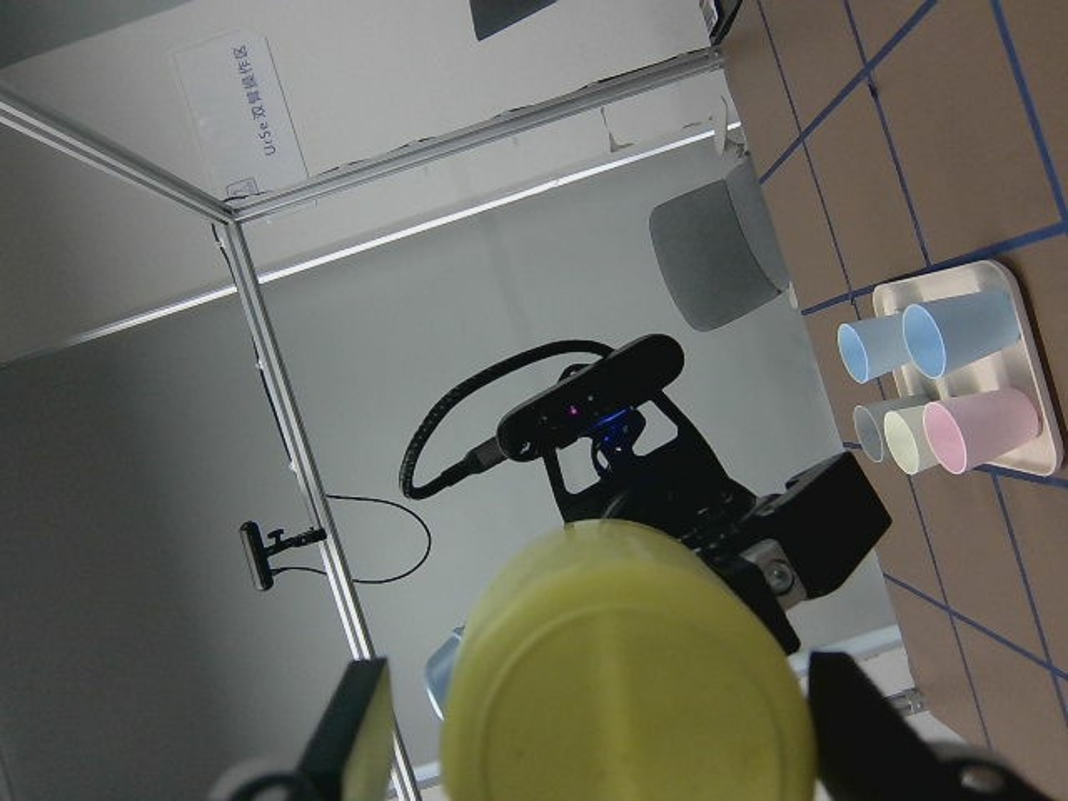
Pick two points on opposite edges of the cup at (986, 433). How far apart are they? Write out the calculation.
Actual size ≈ 6.4 cm
Opposite edges: (970, 395), (996, 457)
Size in pixels = √((996 - 970)² + (457 - 395)²) = 67 px
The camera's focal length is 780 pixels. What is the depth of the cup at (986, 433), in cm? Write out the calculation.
Depth = focal length × actual size / size in pixels = 780 × 6.4 / 67 = 74.5 cm
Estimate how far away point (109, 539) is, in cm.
268.0
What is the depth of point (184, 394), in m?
2.656
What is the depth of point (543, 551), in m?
0.164
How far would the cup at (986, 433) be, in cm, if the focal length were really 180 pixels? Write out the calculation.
Depth = focal length × actual size / size in pixels = 180 × 6.4 / 67 = 17.2 cm
